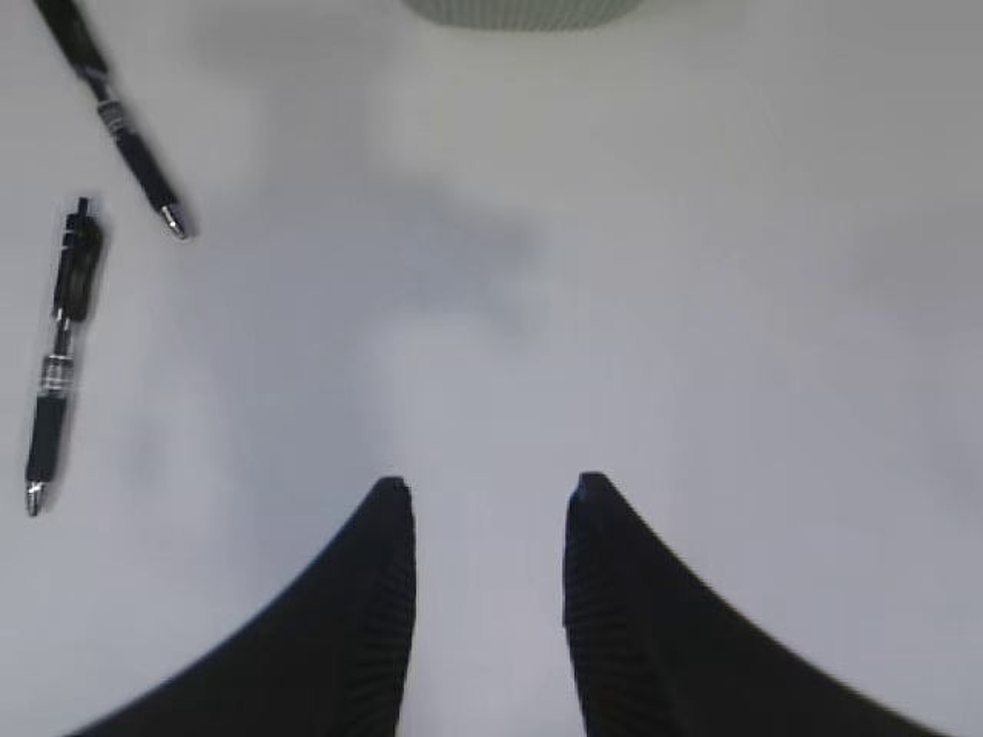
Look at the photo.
Measured against the claw, the pen at (83,237) lies left.
The approach-axis offset between the TCP and the pen at (83,237) is 24.3 cm.
